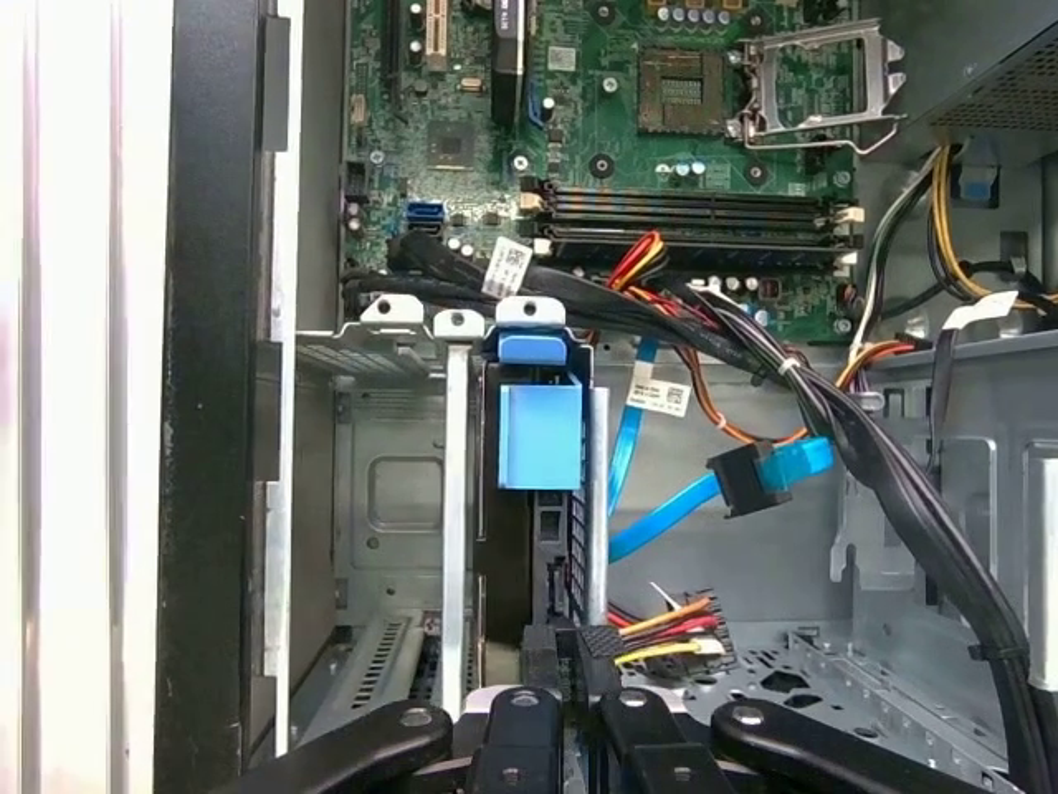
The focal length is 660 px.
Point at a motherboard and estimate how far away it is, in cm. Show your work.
Position in the image: (556, 124)
Edge pixels: (344, 171), (853, 171)
Span in pixels = 853 − 344 = 509 px
Physical span ≈ 24.2 cm
Depth = focal length × physical span / span in pixels = 660 × 24.2 / 509 = 31.4 cm
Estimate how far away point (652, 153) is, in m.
0.311
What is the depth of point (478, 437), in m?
0.170
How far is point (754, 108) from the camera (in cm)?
30.9
